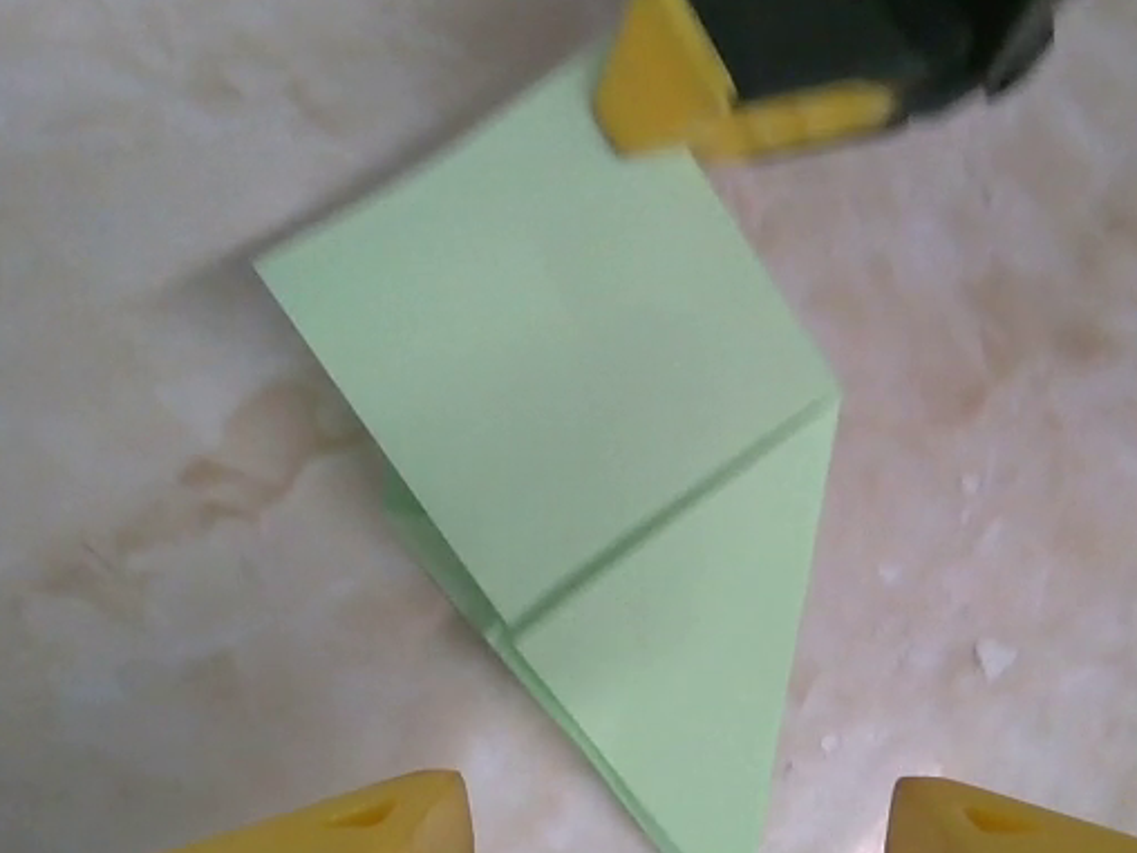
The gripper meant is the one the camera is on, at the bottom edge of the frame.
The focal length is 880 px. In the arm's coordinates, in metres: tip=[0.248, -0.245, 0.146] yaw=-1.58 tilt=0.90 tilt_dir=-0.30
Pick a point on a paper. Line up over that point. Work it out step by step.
Paper: pixel (594, 395)
Going straight down, the gripper lands at: (490, 840)
Gap right in the image ≈ 0.008 m
Gap up in the image ≈ 0.095 m
Image right, in the arm's axes = (cos(yaw), sin(yaw)) = (cos(-1.58), sin(-1.58)) = (-0.009, -1.000)
Image up, in the arm's axes = (-sin(yaw), cos(yaw)) = (1.000, -0.009)
Move = gap right × image right + gap up × image up = 0.008 × (-0.009, -1.000) + 0.095 × (1.000, -0.009) = (0.095, -0.009) m
New position = tip + move = (0.248, -0.245) + (0.095, -0.009) = (0.343, -0.254) m
Length of the move = √(0.095² + (-0.009)²) = 0.095 m
Lined up already (within 0.02 m)? 0.095 ≥ 0.02, so no
